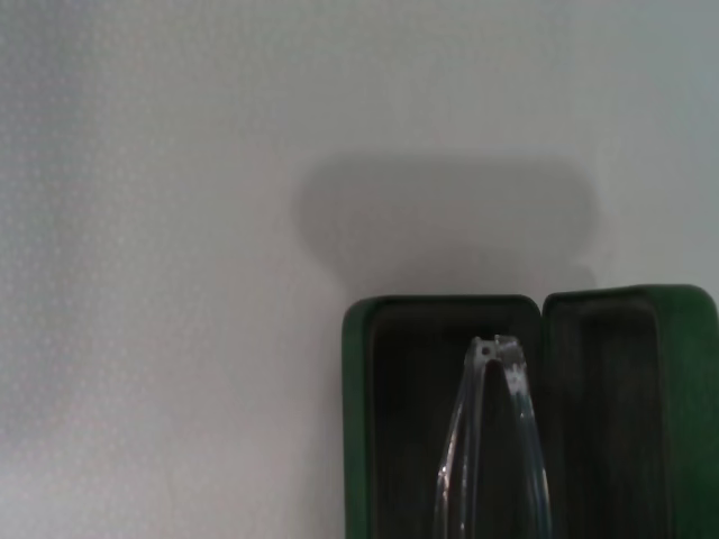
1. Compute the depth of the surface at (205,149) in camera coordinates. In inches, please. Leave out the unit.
7.6
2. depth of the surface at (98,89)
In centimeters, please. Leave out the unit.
18.4
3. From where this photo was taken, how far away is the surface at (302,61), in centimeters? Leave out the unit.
20.3
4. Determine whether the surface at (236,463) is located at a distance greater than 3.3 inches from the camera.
yes
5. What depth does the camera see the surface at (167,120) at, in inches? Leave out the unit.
7.4
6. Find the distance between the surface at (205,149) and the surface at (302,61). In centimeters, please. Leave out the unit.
4.0
